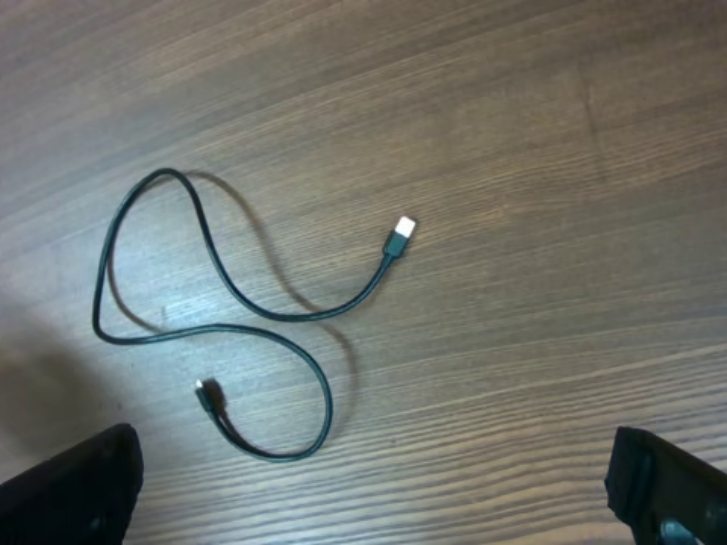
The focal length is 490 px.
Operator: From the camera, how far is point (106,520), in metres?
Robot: approximately 0.085 m
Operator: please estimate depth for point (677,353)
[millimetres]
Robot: approximately 327 mm
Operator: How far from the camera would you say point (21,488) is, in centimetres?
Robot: approximately 6.8 cm
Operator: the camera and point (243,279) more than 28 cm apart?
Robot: yep
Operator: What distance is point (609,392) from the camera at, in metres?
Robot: approximately 0.338 m
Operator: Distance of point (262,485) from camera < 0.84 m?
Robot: yep
